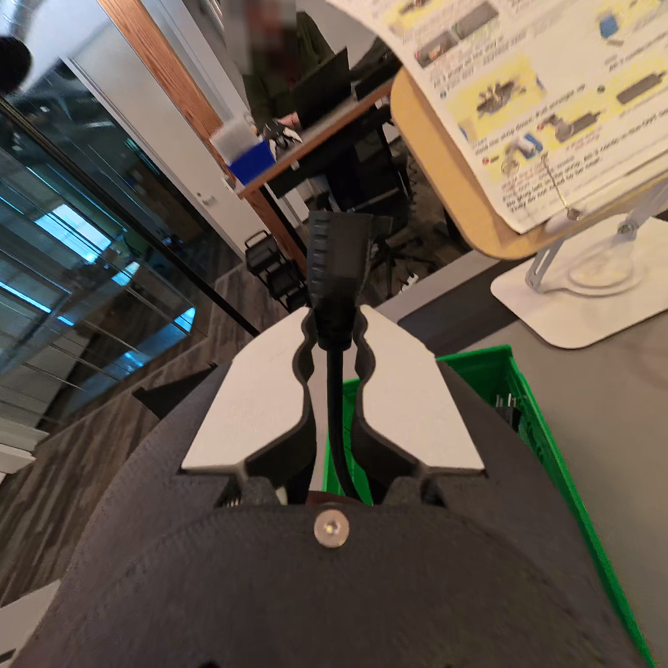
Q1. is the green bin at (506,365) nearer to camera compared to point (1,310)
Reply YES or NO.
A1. YES

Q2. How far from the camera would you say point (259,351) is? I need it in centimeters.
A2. 9.7 centimeters

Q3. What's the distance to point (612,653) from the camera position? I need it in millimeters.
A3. 40 millimeters

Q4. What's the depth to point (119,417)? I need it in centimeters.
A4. 313.4 centimeters

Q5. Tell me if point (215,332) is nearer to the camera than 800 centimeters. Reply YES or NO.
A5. YES

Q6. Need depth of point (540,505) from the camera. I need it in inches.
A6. 2.2 inches

